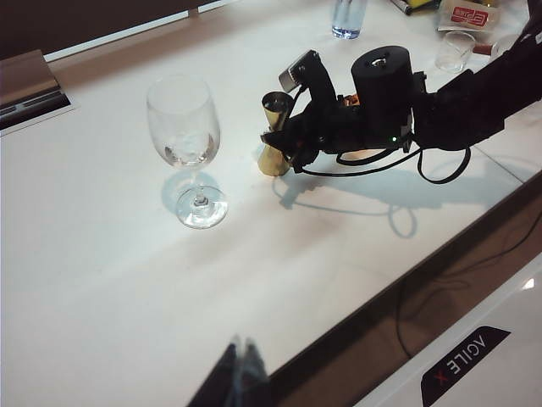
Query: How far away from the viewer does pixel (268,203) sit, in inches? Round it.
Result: 22 in
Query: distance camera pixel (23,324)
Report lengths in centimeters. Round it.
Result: 46 cm
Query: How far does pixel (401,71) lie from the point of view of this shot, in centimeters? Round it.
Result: 40 cm
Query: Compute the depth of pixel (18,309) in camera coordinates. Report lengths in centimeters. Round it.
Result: 47 cm
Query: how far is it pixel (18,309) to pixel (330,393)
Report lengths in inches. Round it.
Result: 25 in
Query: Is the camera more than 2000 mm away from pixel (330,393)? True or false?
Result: False
